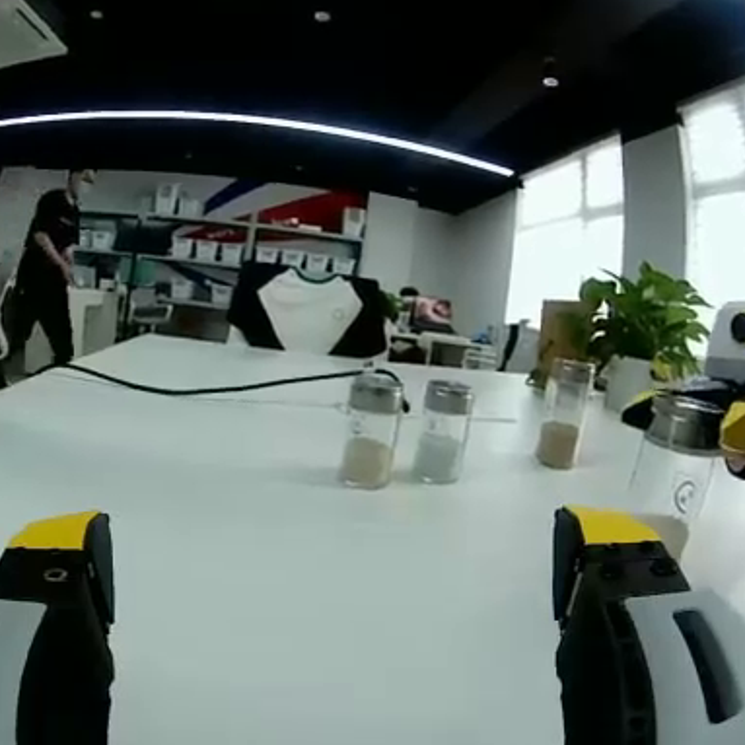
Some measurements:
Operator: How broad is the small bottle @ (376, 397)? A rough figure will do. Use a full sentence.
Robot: The span of the small bottle @ (376, 397) from edge to edge is 4 centimetres.
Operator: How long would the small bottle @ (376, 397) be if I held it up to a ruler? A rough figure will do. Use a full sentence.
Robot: The object referred to as the small bottle @ (376, 397) is roughly 9 centimetres long.
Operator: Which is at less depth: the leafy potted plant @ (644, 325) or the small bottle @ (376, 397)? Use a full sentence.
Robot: Comparing the leafy potted plant @ (644, 325) and the small bottle @ (376, 397), the smaller distance from the camera belongs to the small bottle.
